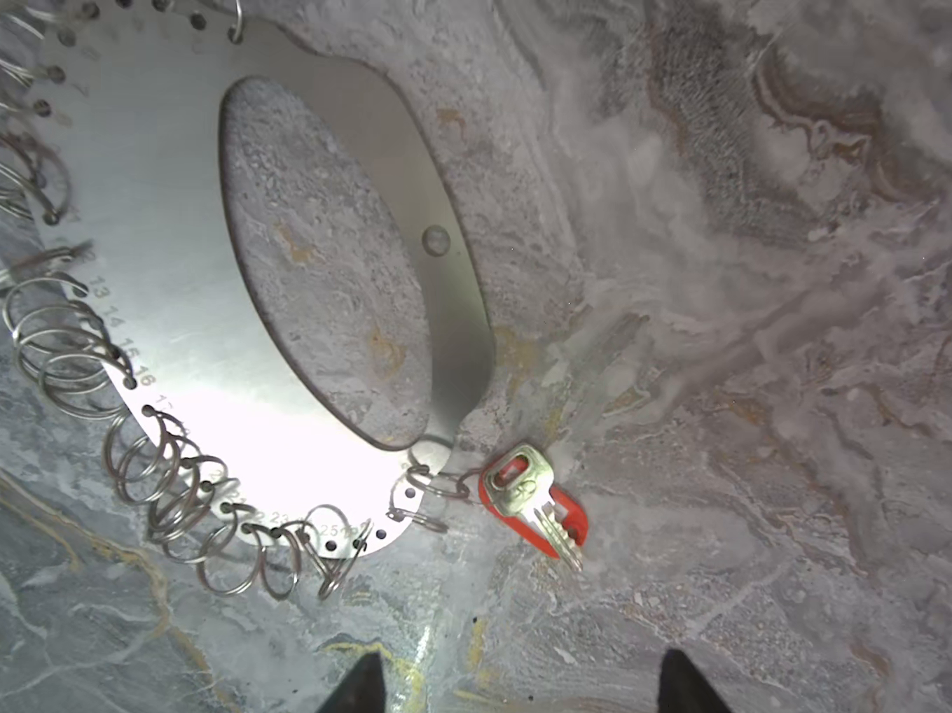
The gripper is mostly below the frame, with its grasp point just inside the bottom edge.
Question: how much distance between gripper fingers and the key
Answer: 8.9 cm.

